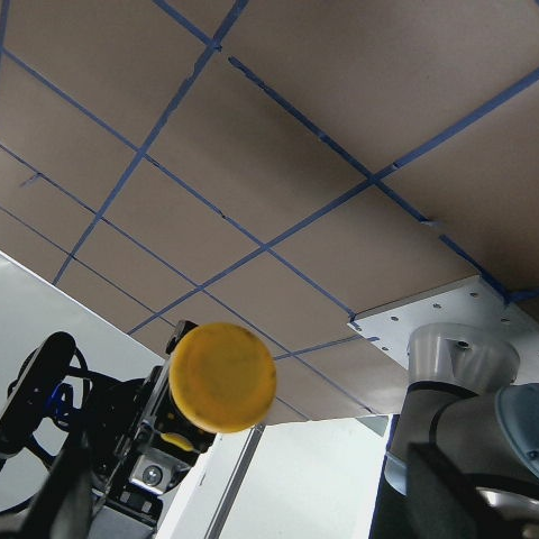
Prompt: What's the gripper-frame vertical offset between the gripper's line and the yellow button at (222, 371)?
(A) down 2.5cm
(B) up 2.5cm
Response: (B) up 2.5cm

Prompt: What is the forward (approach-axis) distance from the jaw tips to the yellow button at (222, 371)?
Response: 0.7cm.

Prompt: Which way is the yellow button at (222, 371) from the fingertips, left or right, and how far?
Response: Left 0.7cm.

